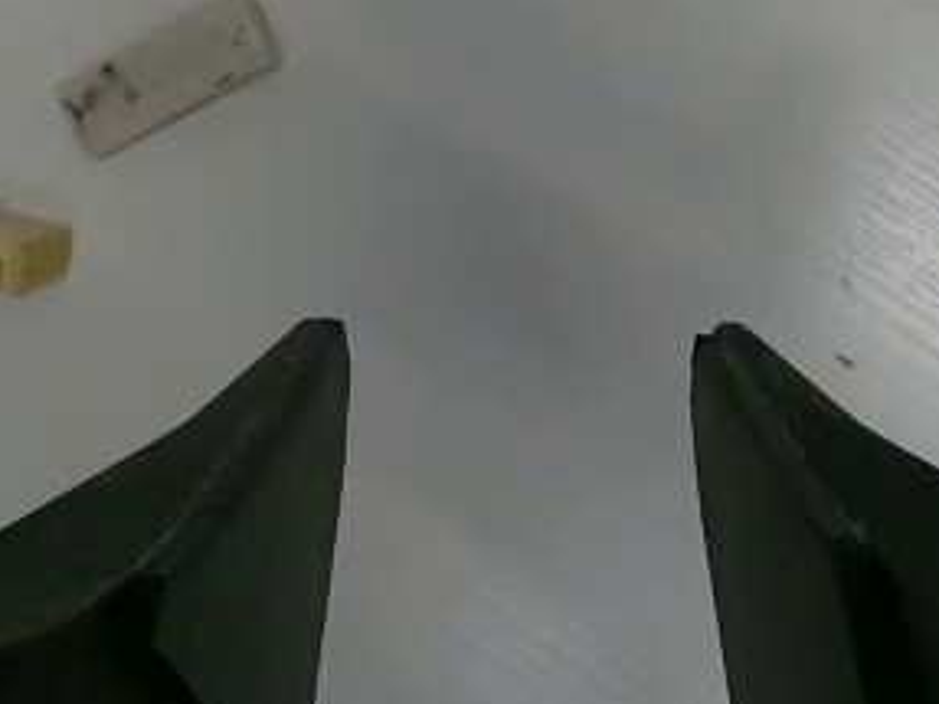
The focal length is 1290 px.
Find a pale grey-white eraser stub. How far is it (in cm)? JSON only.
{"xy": [194, 60], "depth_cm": 30.9}
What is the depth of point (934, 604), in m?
0.070
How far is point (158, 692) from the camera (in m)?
0.075
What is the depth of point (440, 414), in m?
0.308
